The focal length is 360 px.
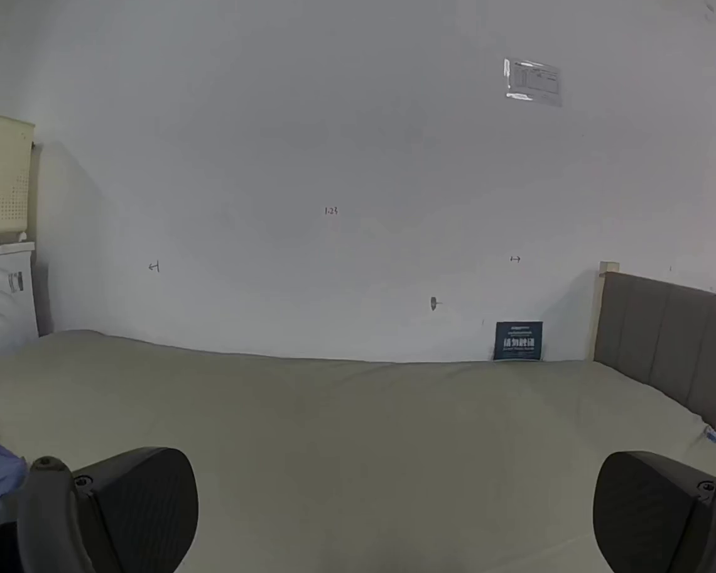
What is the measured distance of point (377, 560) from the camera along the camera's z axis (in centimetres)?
36.2

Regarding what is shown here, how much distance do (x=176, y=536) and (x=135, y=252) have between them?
4.410 feet

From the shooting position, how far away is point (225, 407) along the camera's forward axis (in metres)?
0.755

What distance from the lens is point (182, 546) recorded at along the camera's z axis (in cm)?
7.0

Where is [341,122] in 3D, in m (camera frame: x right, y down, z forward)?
(-0.060, -0.519, 1.063)

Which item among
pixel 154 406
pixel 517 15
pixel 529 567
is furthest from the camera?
pixel 517 15

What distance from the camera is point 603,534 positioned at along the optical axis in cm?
6.3

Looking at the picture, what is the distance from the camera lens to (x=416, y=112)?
1048 millimetres

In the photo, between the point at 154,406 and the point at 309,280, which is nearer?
the point at 154,406

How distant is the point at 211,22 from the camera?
1015mm

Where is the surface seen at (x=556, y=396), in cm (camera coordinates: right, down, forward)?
(49.2, 28.3, 77.8)

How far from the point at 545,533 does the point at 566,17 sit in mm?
1595

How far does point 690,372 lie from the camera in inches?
22.36

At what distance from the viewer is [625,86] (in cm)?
97.7

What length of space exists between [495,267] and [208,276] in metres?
0.961

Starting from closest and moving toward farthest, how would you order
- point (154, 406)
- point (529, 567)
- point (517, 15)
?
point (529, 567) < point (154, 406) < point (517, 15)

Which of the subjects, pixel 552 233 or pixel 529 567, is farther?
pixel 552 233

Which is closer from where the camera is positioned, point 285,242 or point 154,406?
point 154,406

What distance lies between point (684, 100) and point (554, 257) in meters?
1.035

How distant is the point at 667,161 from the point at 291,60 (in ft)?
4.920

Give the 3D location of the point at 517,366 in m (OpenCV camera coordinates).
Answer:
(0.495, 0.256, 1.028)

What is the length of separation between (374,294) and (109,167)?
1.112 metres

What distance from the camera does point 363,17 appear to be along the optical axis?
0.999 metres
